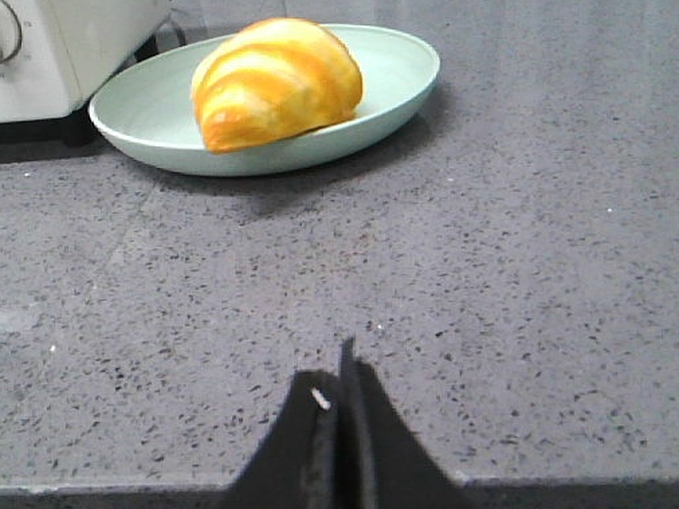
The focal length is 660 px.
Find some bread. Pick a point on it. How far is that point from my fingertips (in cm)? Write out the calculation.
Where the fingertips would meet: pixel (340, 419), depth ≈ 11.7 cm
Bread: pixel (275, 79), depth ≈ 28.2 cm
Ahead = object depth - fingertip depth = 28.2 - 11.7 = 16.5 cm
Right of the fingertips ≈ -2.3 cm
Down from the fingertips ≈ -9.9 cm
Straight-line distance = √(ahead² + right² + down²) = √(16.5² + (-2.3)² + (-9.9)²) = 19.4 cm
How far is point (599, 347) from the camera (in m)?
0.205
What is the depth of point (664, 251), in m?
0.242
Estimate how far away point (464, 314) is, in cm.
22.5
